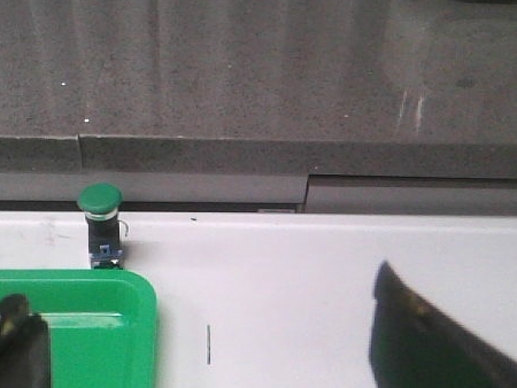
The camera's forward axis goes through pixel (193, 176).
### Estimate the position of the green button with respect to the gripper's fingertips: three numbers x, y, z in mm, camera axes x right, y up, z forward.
(-86, 13, 376)

